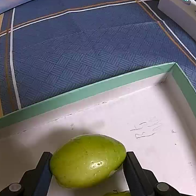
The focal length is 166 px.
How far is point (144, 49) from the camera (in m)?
0.167
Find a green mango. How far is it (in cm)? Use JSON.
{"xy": [88, 160], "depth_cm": 9.6}
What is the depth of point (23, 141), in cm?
14.4
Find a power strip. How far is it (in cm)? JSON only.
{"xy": [194, 22], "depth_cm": 15.6}
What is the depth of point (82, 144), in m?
0.102
